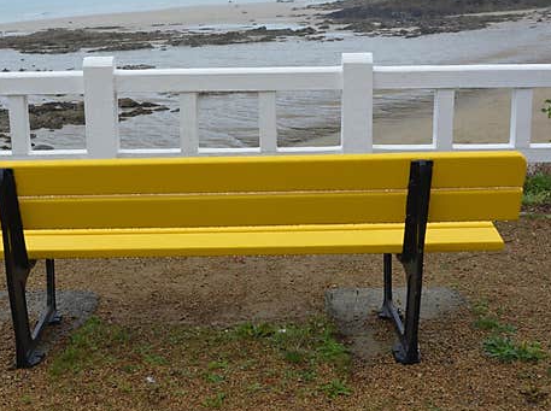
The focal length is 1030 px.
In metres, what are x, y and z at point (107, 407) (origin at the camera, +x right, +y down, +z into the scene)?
(-0.74, 0.89, 4.49)

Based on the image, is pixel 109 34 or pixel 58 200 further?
pixel 109 34

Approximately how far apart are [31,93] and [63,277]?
5.69 feet

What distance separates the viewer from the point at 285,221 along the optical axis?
185 inches

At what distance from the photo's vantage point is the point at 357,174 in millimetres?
4614

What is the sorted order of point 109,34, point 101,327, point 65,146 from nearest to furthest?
1. point 101,327
2. point 65,146
3. point 109,34

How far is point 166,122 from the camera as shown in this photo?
1697 centimetres

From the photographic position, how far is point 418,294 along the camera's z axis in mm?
4854

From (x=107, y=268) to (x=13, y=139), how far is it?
1.57 metres

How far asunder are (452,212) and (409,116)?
39.5ft

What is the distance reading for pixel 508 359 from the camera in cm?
499

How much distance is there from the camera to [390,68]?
7629 millimetres

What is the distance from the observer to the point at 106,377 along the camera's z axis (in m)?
4.80

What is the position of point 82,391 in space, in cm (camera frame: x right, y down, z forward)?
(-88, 85, 466)

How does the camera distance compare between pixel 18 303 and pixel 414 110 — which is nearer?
pixel 18 303

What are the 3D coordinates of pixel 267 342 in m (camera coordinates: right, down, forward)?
(-0.04, 0.70, 5.21)

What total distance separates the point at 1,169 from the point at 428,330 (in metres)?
2.34

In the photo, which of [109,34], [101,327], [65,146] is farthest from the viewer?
[109,34]

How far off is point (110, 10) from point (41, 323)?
162ft

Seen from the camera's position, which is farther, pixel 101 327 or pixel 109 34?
pixel 109 34

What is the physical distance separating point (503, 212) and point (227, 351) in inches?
58.9

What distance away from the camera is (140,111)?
18144 millimetres

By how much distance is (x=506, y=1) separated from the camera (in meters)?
48.2
